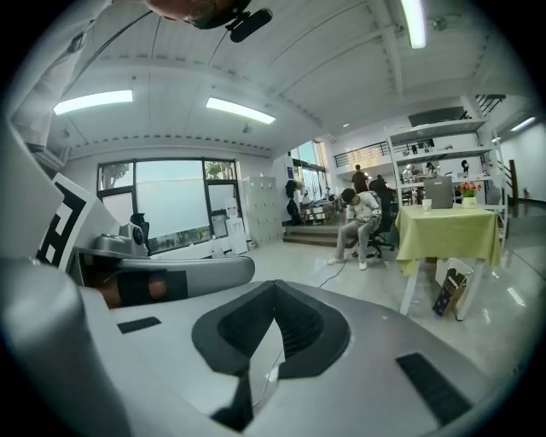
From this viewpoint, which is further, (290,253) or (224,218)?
(224,218)

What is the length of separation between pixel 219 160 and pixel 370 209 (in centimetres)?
361.4

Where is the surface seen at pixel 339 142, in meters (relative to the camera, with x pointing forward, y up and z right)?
(4.787, 3.319, 2.821)

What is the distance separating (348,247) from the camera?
2.165 m

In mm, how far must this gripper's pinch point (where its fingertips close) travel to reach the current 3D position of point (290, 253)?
2492

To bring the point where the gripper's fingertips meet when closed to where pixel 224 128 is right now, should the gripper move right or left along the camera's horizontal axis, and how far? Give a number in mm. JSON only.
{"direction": "left", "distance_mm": 1075}

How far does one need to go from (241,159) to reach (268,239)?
2.373 metres

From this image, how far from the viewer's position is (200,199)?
2.954 metres

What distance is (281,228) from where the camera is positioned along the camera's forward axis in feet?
12.103

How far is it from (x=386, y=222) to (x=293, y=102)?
263.4 cm

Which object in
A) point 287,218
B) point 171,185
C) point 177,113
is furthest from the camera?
point 287,218

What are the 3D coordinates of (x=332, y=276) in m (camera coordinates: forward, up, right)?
(1.433, -0.707, 0.714)

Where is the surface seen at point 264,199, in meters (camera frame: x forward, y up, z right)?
(3.325, 0.502, -0.260)

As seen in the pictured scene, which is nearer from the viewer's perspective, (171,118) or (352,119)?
(171,118)

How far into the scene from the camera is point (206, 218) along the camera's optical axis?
119.46 inches

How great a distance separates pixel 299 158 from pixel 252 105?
11.447 feet

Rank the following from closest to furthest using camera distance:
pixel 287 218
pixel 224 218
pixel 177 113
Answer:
pixel 177 113 < pixel 224 218 < pixel 287 218

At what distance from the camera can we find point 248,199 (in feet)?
10.565

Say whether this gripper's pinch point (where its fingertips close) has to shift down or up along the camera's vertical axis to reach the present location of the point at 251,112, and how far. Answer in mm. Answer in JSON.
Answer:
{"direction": "up", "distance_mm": 1723}

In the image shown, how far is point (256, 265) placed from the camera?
213.1 cm

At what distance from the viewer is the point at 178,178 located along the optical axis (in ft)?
8.554

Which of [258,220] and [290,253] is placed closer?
[290,253]

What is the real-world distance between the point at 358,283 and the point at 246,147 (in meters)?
3.945

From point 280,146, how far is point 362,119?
235.4cm

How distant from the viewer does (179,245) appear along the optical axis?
8.480ft

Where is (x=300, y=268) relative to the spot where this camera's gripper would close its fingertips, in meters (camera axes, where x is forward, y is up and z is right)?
(1.687, -0.674, 0.395)

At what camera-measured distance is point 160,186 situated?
7.668 ft
